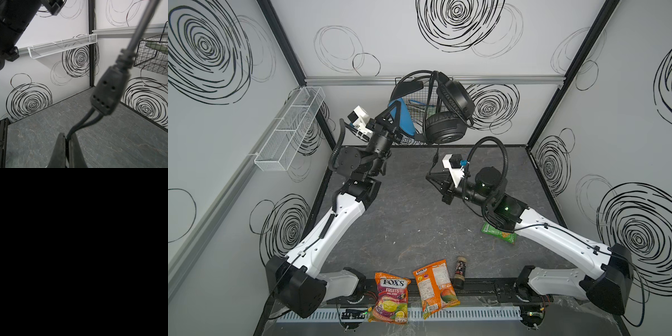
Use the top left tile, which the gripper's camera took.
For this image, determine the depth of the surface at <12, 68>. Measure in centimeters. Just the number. 49.3
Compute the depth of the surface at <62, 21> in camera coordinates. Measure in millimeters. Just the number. 585
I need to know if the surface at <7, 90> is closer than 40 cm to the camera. No
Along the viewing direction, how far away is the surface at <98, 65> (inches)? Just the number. 32.8
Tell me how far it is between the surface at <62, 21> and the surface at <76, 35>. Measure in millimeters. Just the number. 125
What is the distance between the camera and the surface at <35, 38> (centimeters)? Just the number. 51.7
